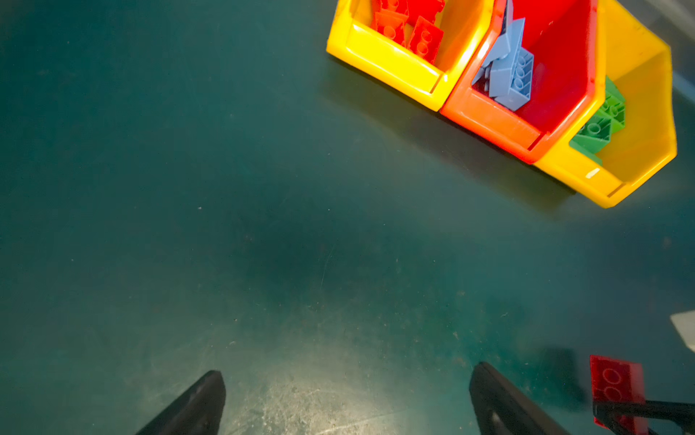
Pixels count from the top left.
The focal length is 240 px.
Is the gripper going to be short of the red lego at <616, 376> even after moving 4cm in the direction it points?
Yes
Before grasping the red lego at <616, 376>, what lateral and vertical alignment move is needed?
Right 25.9cm, down 13.2cm
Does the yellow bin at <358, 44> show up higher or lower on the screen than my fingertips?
Higher
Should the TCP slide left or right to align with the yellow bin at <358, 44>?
Right
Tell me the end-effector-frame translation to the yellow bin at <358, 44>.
Right 1.5cm, up 12.6cm, forward 19.7cm
